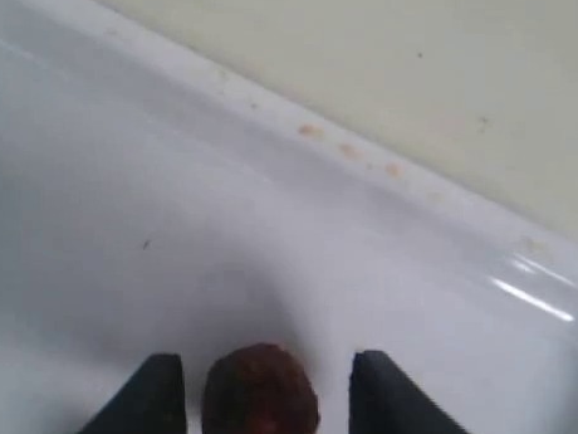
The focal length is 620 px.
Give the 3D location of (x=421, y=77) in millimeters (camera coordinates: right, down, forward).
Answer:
(29, -30, 136)

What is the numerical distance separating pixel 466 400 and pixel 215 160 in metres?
0.08

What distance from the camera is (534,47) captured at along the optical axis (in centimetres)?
13.5

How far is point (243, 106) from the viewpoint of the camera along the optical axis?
0.428ft

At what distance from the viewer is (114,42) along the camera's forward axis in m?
0.13

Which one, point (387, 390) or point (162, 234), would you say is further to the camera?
point (162, 234)

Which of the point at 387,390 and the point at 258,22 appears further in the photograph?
the point at 258,22

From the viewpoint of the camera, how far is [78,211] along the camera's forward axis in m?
0.14

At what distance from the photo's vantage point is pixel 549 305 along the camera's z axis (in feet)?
0.44

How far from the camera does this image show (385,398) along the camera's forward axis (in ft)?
0.32

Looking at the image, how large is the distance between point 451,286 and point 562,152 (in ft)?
0.12

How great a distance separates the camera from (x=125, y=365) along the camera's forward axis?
0.458 ft

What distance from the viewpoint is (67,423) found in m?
0.14

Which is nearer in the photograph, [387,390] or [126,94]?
[387,390]

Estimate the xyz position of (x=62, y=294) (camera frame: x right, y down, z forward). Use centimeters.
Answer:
(-5.2, 1.8, 14.0)

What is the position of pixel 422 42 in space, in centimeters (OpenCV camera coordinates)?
(2.9, -3.8, 13.6)

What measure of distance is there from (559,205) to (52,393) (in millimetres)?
120

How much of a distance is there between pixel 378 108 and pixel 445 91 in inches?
0.57

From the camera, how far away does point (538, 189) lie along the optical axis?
0.14 metres
